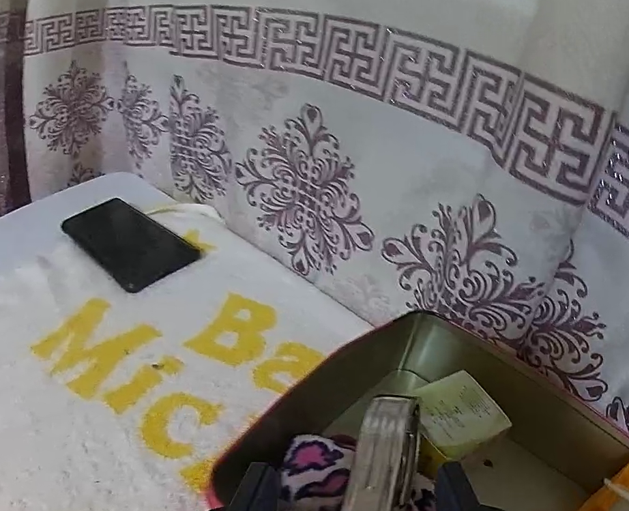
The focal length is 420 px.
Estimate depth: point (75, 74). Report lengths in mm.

Maybe 467mm.

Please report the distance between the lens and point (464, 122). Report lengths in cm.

Its depth is about 21.9cm.

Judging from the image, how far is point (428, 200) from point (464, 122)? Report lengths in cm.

roughly 5.6cm

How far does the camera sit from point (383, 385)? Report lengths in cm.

Close to 25.9cm.

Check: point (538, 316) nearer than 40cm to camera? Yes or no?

yes

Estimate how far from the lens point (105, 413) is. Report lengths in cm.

Point (105, 413) sits about 22.1cm away.

